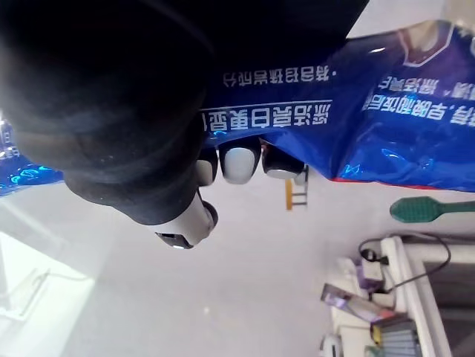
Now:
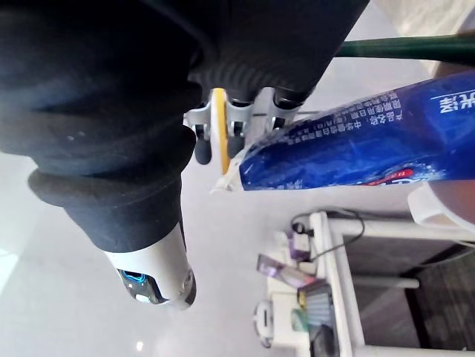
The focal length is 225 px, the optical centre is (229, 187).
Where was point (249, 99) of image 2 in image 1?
moved
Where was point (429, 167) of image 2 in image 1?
out of view
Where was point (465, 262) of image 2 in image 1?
out of view
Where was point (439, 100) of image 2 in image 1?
out of view
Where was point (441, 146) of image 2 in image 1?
out of view
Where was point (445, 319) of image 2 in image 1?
out of view
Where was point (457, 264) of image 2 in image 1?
out of view
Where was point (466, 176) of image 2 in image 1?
out of view
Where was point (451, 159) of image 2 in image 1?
out of view
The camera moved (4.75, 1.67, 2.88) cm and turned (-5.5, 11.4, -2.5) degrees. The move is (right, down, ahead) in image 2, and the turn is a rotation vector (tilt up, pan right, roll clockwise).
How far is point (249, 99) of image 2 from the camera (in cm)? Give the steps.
Match in image 1: it moved, so can't triangulate
Depth by eye ~ 11.5 cm
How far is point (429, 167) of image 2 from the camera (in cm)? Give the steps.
Match in image 1: out of view, so can't triangulate
Depth by eye ~ 9.3 cm
